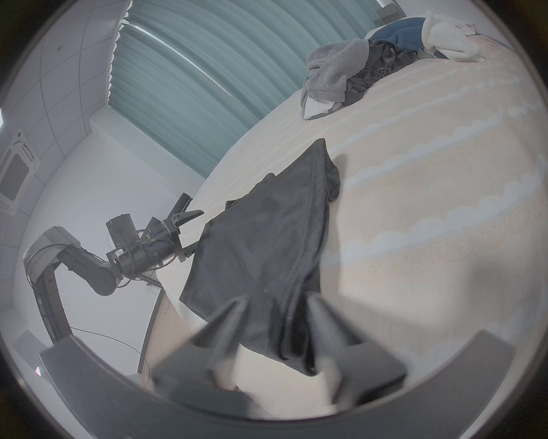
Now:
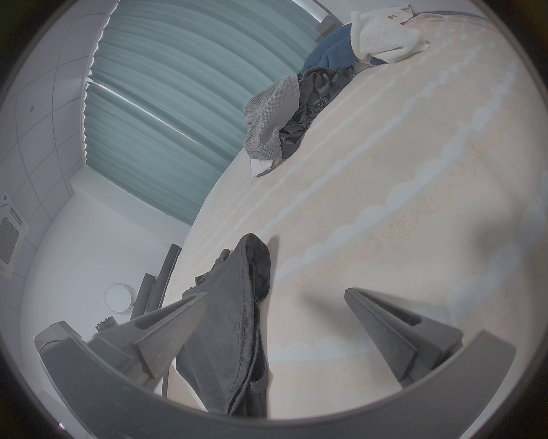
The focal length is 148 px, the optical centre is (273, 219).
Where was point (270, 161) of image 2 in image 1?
[331, 103]
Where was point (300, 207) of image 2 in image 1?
[372, 134]
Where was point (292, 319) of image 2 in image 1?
[377, 212]
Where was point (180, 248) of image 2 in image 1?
[191, 197]
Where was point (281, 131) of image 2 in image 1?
[348, 80]
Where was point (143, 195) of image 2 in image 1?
[164, 140]
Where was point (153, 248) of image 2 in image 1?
[164, 194]
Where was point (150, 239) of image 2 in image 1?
[163, 184]
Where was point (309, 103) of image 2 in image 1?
[374, 67]
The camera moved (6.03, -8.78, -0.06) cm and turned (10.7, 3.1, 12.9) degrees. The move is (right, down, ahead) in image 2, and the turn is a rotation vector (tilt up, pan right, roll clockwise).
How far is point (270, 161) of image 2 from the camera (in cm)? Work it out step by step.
Match in image 1: (331, 103)
Lens distortion: too large to triangulate
Estimated depth: about 29.2 cm
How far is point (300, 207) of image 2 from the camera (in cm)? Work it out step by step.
Match in image 1: (372, 134)
Lens distortion: too large to triangulate
Estimated depth: about 17.5 cm
